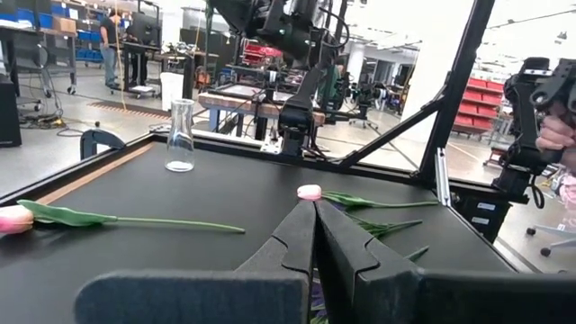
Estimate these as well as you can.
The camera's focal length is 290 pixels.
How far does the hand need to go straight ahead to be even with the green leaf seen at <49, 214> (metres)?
0.225 metres
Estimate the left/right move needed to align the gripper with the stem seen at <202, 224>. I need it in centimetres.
Left by 14.1 centimetres
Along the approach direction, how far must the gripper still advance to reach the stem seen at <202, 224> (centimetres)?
28.2 centimetres
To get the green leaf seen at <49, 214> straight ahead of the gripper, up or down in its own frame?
Down
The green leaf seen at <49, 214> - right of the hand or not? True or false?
False
